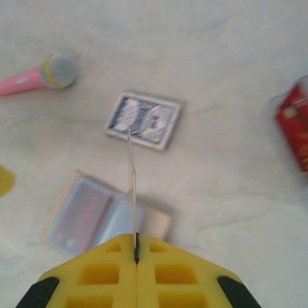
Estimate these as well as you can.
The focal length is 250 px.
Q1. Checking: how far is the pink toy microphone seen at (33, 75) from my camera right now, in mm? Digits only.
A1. 386

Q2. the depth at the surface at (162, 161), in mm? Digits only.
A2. 325

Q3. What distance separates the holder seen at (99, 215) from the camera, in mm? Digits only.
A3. 312

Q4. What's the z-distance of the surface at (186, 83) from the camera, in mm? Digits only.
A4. 352

